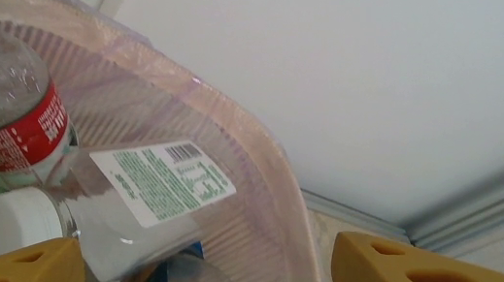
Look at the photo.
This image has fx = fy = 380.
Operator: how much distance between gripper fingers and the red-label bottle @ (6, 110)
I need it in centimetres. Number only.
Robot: 15.6
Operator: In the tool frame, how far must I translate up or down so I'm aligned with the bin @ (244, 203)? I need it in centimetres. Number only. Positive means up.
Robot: -10.9
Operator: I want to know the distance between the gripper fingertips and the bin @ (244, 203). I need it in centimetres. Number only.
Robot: 18.9
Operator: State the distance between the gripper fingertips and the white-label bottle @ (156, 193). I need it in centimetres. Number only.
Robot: 11.8
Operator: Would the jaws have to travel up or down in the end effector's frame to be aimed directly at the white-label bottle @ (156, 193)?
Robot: down
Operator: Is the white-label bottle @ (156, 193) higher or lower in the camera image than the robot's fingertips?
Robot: higher
